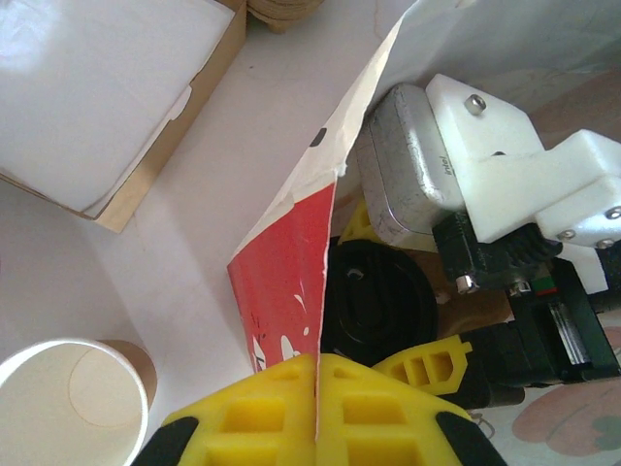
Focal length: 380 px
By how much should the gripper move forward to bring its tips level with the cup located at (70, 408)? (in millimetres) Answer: 123 millimetres forward.
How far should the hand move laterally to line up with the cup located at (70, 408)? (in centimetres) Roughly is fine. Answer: 18 centimetres to the left, roughly.
